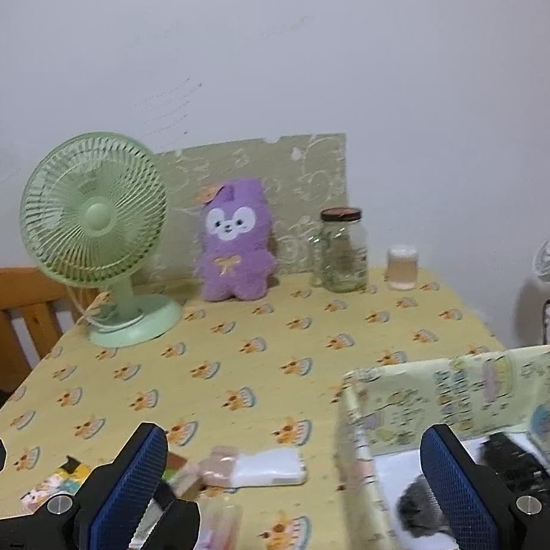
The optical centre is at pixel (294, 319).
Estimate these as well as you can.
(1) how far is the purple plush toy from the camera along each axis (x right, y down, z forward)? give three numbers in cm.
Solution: (-9.5, -11.7, 62.3)
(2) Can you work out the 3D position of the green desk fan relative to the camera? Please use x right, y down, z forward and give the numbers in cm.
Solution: (-25.3, -17.0, 40.1)
